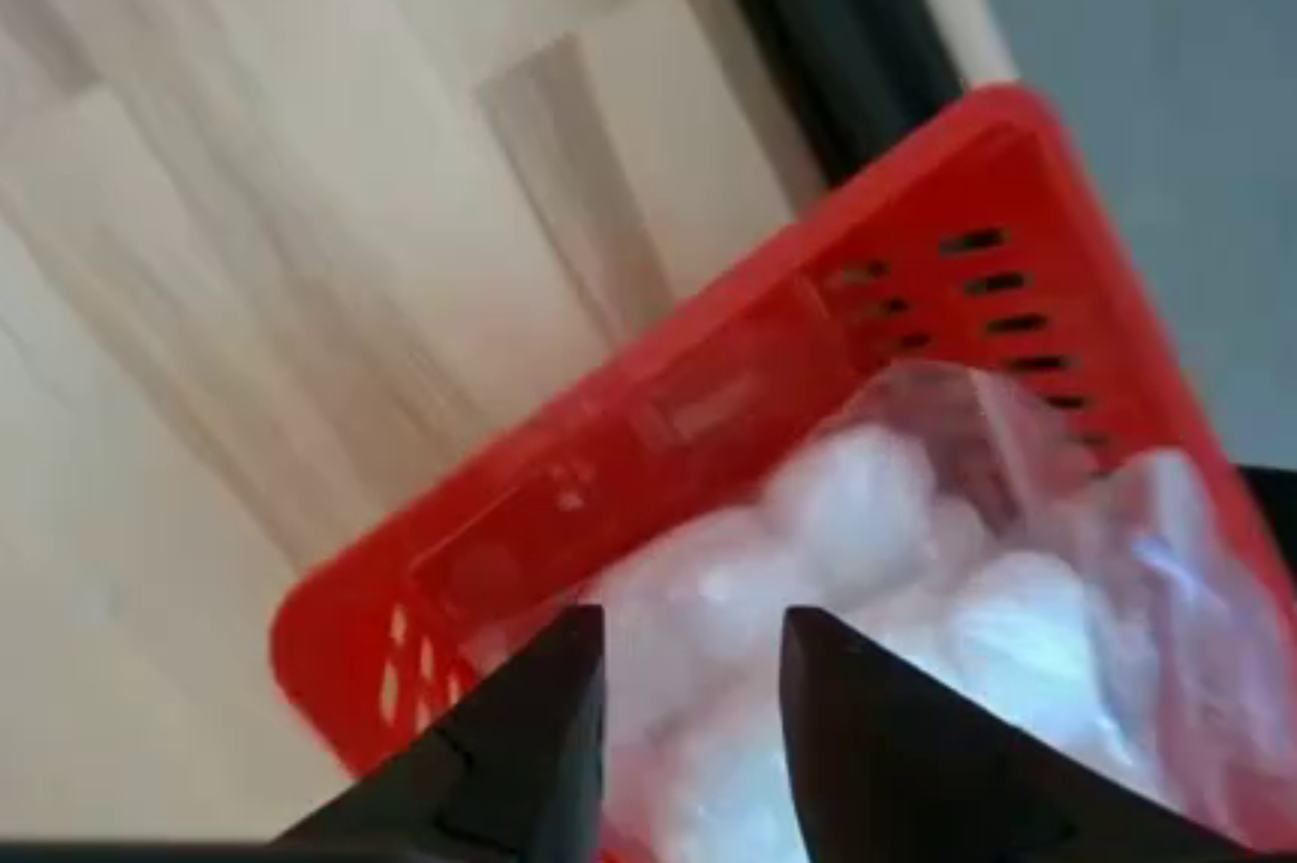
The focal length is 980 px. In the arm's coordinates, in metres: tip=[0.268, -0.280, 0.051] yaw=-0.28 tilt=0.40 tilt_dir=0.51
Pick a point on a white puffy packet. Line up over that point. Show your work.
White puffy packet: pixel (994, 641)
Where the gripper would land: (562, 560)
Error right in the picture ~ 0.049 m
Error up in the picture ~ -0.006 m
Picture right, in the arm's axes = (cos(yaw), sin(yaw)) = (cos(-0.28), sin(-0.28)) = (0.961, -0.276)
Picture up, in the arm's axes = (-sin(yaw), cos(yaw)) = (0.276, 0.961)
Move = error right * picture right + error up * picture up = 0.049 * (0.961, -0.276) + (-0.006) * (0.276, 0.961) = (0.045, -0.019) m
Goal = tip + move = (0.268, -0.280) + (0.045, -0.019) = (0.313, -0.299) m
Distance to move = sqrt(0.045**2 + (-0.019)**2) = 0.049 m
Lined up before moving (within 0.02 m)? 0.049 >= 0.02, so no
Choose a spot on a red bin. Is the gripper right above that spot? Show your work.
Red bin: pixel (546, 521)
Where the gripper would land: (562, 560)
Error right in the picture ~ -0.003 m
Error up in the picture ~ 0.006 m
Picture right, in the arm's axes = (cos(yaw), sin(yaw)) = (cos(-0.28), sin(-0.28)) = (0.961, -0.276)
Picture up, in the arm's axes = (-sin(yaw), cos(yaw)) = (0.276, 0.961)
Move = error right * picture right + error up * picture up = -0.003 * (0.961, -0.276) + 0.006 * (0.276, 0.961) = (-0.001, 0.007) m
Goal = tip + move = (0.268, -0.280) + (-0.001, 0.007) = (0.267, -0.273) m
Distance to move = sqrt((-0.001)**2 + 0.007**2) = 0.007 m
Lined up (within 0.02 m)? 0.007 < 0.02, so yes
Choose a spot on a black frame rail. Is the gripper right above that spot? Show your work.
Black frame rail: pixel (844, 40)
Where the gripper would land: (562, 560)
Error right in the picture ~ 0.043 m
Error up in the picture ~ 0.086 m
Picture right, in the arm's axes = (cos(yaw), sin(yaw)) = (cos(-0.28), sin(-0.28)) = (0.961, -0.276)
Picture up, in the arm's axes = (-sin(yaw), cos(yaw)) = (0.276, 0.961)
Move = error right * picture right + error up * picture up = 0.043 * (0.961, -0.276) + 0.086 * (0.276, 0.961) = (0.065, 0.071) m
Goal = tip + move = (0.268, -0.280) + (0.065, 0.071) = (0.333, -0.209) m
Distance to move = sqrt(0.065**2 + 0.071**2) = 0.096 m
Lined up (within 0.02 m)? 0.096 >= 0.02, so no
